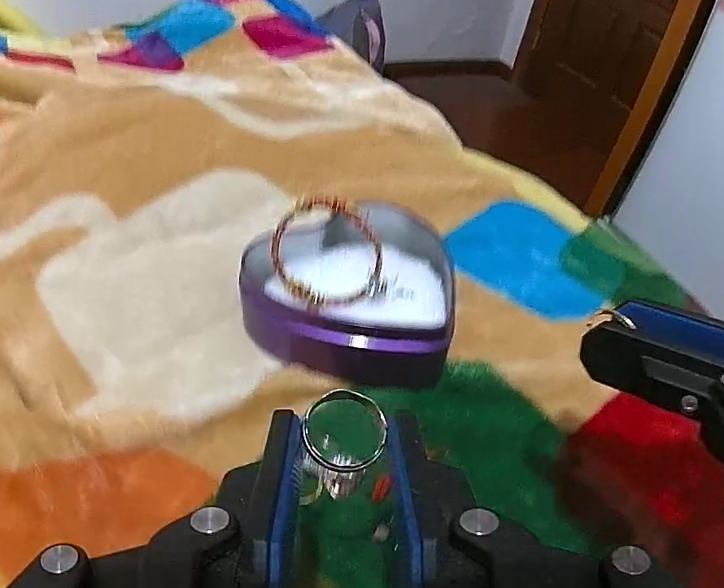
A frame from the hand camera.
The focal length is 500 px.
**Question:** Which is more close to camera, pixel (205, 75) or the purple heart-shaped box at (346, 337)?
**Answer:** purple heart-shaped box at (346, 337)

**Question:** distance from camera to pixel (71, 301)? Answer in centimeters. Just the number.
**Answer:** 22.1

**Question:** is pixel (300, 548) nearer to camera compared to pixel (700, 300)
Return a boolean.
**Answer:** true

**Question:** How far does the camera sit from pixel (631, 267)? Answer in centimeters. Just the number.
**Answer:** 31.9

